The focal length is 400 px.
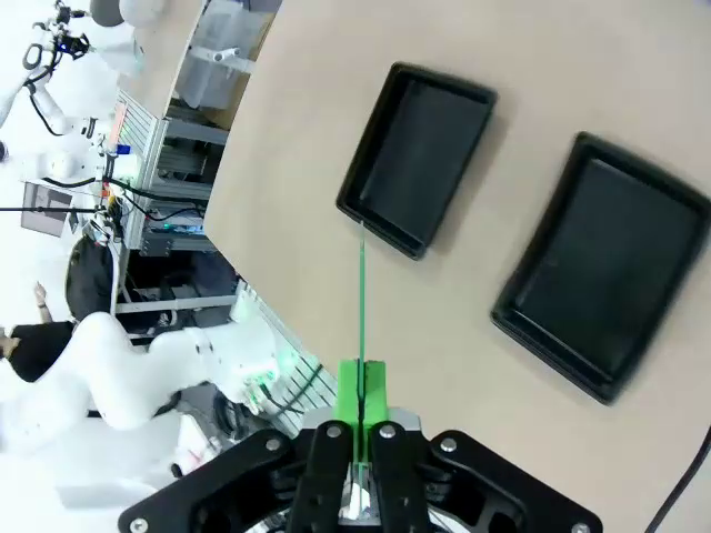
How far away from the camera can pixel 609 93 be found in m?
0.287

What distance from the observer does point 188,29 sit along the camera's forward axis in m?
1.238

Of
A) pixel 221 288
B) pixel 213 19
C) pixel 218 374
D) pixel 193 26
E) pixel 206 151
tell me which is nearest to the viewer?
pixel 218 374

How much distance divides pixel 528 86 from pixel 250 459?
39.8 centimetres

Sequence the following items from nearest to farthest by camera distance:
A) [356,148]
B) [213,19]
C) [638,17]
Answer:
[638,17] < [356,148] < [213,19]

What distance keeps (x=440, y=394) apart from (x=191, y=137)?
1.563 metres

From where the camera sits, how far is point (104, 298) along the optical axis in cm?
158.7

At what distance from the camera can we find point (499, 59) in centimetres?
35.8

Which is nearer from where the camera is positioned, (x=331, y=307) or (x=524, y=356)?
(x=524, y=356)

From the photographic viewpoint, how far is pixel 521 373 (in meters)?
0.356

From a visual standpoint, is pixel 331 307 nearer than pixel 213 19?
Yes

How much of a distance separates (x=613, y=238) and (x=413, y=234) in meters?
0.214

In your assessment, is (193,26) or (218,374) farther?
(193,26)

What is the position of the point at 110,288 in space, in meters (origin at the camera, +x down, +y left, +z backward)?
(0.052, 1.122, -1.590)

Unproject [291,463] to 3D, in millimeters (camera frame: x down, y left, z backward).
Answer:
(50, 17, -98)

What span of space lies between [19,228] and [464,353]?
305.0cm

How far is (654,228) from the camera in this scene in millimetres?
270

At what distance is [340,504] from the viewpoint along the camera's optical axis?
0.255 feet

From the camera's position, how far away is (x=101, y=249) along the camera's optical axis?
158.6 centimetres

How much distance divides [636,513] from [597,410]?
122 mm

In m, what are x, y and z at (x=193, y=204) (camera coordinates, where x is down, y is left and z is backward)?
(-0.396, 0.886, -2.046)

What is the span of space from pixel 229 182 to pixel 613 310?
0.646m

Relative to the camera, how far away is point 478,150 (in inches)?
15.11
